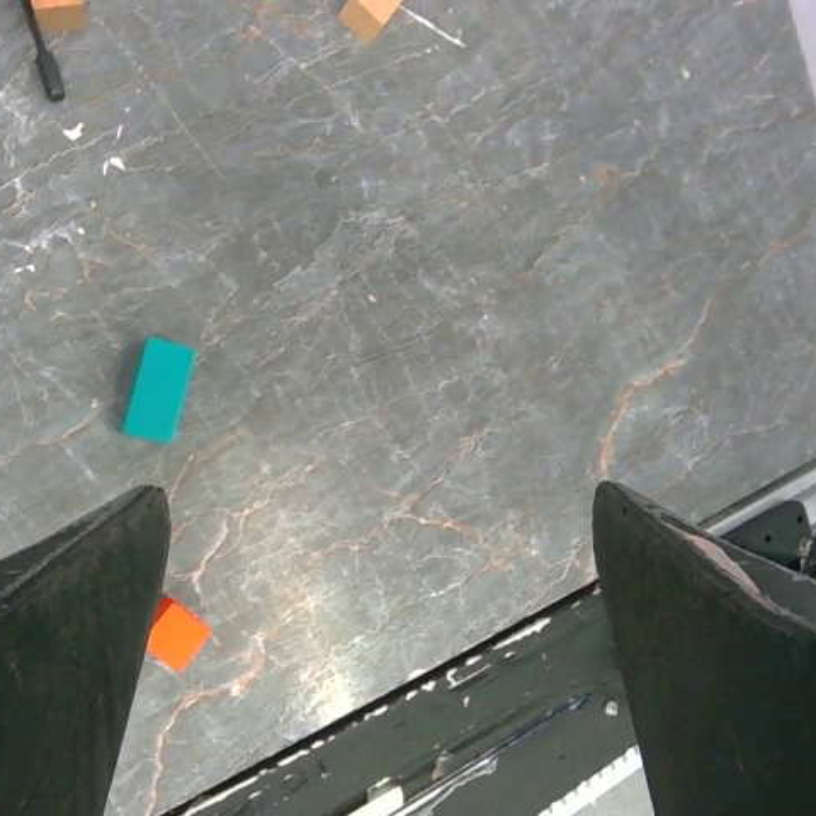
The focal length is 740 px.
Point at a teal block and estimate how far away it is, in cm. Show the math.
Position in the image: (167, 357)
Edge pixels: (147, 438), (172, 342)
Span in the image = √((172 - 147)² + (438 - 342)²) = 99 px
Physical span ≈ 4.9 cm
Distance = focal length · physical span / span in the image = 740 · 4.9 / 99 = 36.6 cm
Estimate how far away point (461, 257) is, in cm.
47.2
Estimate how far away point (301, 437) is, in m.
0.420
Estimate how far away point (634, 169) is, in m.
0.538
